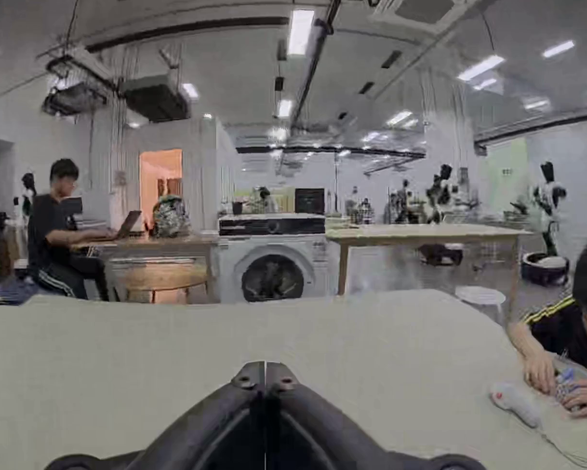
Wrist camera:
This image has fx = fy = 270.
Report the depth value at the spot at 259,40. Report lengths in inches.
223.1 in

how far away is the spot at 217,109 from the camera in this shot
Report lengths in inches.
311.3 in

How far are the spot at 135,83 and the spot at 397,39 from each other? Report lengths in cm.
627.1 cm

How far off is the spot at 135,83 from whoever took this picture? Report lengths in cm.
428.3 cm

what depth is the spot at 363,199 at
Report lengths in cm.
837.6 cm

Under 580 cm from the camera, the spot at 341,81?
no

